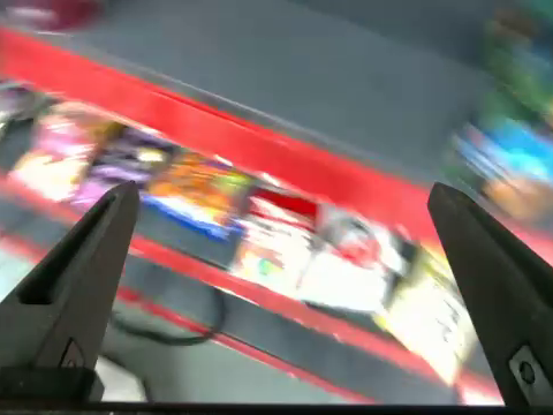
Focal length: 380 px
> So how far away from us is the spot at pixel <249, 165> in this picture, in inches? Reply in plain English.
Seen from the camera, the spot at pixel <249, 165> lies at a depth of 11.4 inches.
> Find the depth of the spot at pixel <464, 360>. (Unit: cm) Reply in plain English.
The depth of the spot at pixel <464, 360> is 65.7 centimetres.
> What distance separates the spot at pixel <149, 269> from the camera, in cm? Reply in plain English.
The spot at pixel <149, 269> is at a depth of 100.6 centimetres.
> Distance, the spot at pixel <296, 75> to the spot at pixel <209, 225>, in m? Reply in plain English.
The spot at pixel <296, 75> and the spot at pixel <209, 225> sit about 0.395 metres from each other.
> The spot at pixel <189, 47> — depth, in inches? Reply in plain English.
The camera sees the spot at pixel <189, 47> at a depth of 11.8 inches.
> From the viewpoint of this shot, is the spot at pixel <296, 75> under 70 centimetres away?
yes
